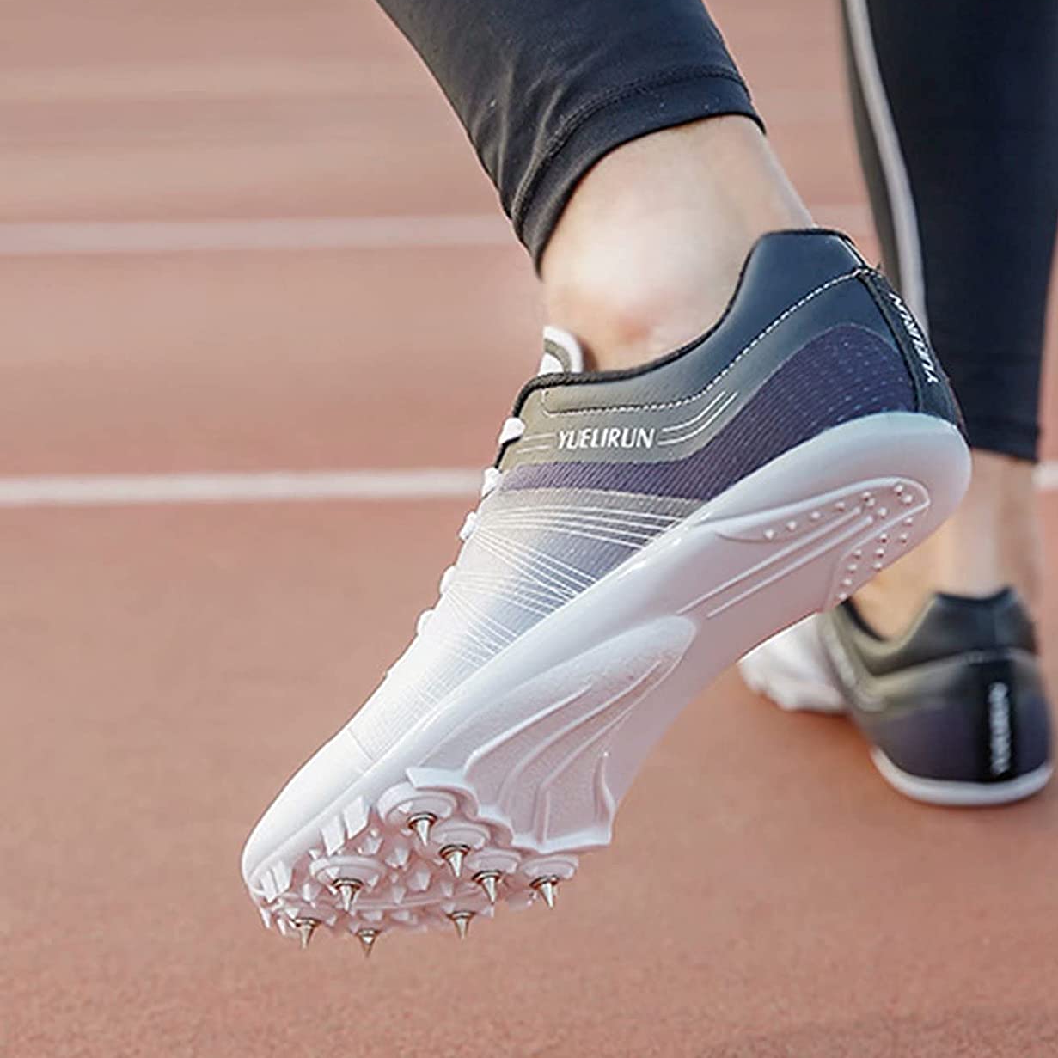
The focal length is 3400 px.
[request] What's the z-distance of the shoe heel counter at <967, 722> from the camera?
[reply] Seen from the camera, the shoe heel counter at <967, 722> lies at a depth of 1.284 meters.
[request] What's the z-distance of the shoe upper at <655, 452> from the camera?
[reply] Seen from the camera, the shoe upper at <655, 452> lies at a depth of 1.007 meters.
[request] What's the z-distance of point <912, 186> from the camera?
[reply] Seen from the camera, point <912, 186> lies at a depth of 1.310 meters.
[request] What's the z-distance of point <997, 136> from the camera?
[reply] Seen from the camera, point <997, 136> lies at a depth of 1.287 meters.
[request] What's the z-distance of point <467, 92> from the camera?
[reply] Seen from the camera, point <467, 92> lies at a depth of 1.017 meters.
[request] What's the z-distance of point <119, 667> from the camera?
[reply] Seen from the camera, point <119, 667> lies at a depth of 1.490 meters.
